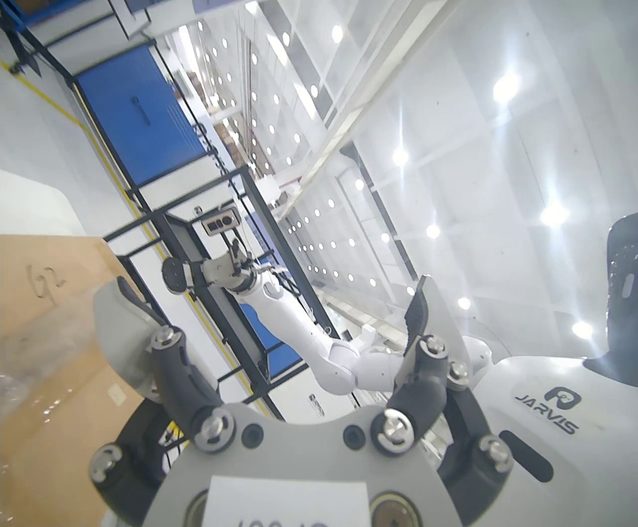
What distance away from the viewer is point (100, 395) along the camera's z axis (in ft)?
0.721

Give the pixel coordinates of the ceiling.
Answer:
(447,125)

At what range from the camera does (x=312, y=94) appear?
16.229 feet

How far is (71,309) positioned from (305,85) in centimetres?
604.9

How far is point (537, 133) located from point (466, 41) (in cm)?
167.6

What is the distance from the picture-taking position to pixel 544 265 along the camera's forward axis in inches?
126.75

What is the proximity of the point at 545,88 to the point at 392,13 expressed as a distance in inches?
91.89

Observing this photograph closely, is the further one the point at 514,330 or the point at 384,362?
the point at 514,330

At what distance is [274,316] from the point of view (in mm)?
532

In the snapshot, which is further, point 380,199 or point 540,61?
point 380,199

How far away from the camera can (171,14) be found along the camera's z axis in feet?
7.562

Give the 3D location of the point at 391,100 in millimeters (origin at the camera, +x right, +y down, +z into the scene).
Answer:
(1620, -3155, 4356)

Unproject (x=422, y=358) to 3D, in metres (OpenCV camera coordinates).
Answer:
(0.039, 0.030, 0.078)

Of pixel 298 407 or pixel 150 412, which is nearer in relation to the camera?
pixel 150 412

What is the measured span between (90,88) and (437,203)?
5.687m

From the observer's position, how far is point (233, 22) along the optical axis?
12.903ft

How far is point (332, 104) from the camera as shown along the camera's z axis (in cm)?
493.4

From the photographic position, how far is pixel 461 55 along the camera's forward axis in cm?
329.6
